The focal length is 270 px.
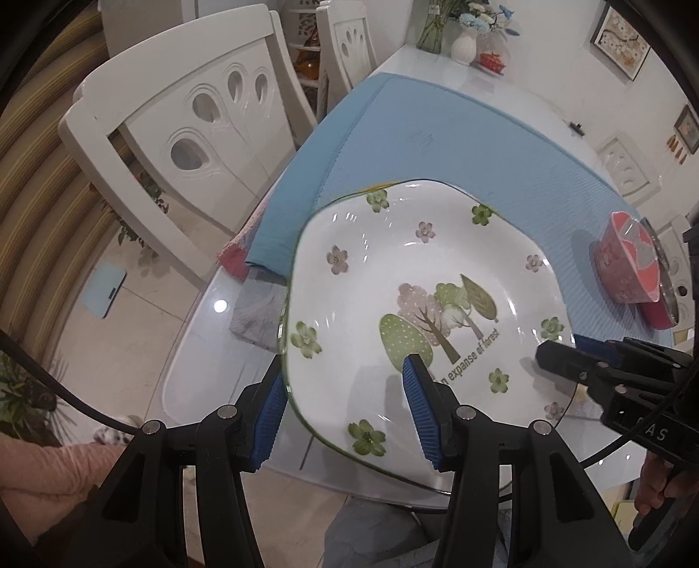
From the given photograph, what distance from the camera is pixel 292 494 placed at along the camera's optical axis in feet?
2.15

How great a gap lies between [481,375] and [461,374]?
0.62 inches

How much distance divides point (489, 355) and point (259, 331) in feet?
0.51

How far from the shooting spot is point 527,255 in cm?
16.4

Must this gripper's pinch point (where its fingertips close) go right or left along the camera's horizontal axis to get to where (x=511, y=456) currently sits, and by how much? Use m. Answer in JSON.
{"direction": "right", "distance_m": 0.051}

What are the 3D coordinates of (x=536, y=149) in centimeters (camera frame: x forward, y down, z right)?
(33.5, -25.0, 33.3)

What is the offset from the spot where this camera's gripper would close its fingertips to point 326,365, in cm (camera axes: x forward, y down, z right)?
(-0.3, 0.1, -1.0)

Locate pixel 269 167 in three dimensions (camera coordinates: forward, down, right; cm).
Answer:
(34.2, -17.7, -11.2)

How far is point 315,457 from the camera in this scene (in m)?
0.14

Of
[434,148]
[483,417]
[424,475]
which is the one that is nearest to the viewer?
[483,417]

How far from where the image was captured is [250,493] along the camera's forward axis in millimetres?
636

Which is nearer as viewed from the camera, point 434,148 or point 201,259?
point 201,259

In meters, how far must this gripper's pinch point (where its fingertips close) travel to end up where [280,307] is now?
0.07

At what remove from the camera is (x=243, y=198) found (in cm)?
30.6

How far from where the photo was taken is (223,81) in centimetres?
21.5

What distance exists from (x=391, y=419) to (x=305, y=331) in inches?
2.53

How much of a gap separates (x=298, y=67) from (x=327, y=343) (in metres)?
1.16

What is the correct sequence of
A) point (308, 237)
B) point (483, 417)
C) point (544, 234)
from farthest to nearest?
point (544, 234)
point (308, 237)
point (483, 417)

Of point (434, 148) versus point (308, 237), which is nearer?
point (308, 237)

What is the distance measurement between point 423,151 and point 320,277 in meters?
0.22

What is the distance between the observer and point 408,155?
25.9 centimetres

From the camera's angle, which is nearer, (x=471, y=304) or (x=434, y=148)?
(x=471, y=304)

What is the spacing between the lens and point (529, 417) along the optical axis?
0.447 feet

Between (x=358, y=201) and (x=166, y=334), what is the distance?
3.370ft

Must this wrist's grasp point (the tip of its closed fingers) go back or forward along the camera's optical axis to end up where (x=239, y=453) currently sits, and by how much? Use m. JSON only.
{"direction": "back", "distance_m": 0.070}

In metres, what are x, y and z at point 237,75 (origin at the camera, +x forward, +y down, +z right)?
(0.234, -0.274, -0.141)

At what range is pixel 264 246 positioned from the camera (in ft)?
0.59
